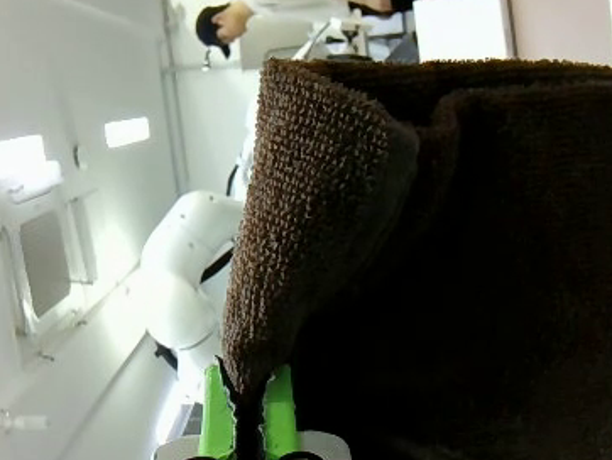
| distance from pixel [12, 120] to the cloth at [480, 274] | 3.22 m |
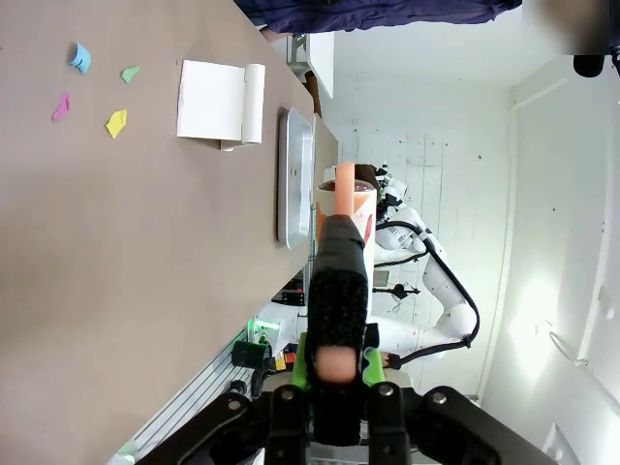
| distance from pixel [468, 76] to the table at [108, 251] | 4.04 m |
